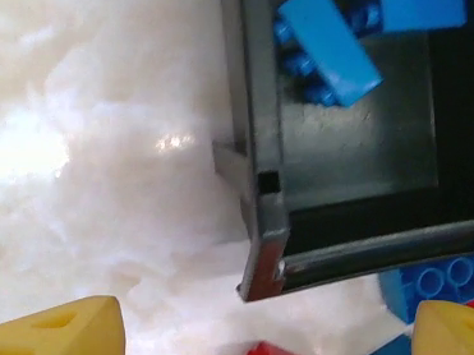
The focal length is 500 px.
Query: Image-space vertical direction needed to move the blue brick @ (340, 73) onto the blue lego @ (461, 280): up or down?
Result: down
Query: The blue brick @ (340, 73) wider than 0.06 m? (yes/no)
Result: no
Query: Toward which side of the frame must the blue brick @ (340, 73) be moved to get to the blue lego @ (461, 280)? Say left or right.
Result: right
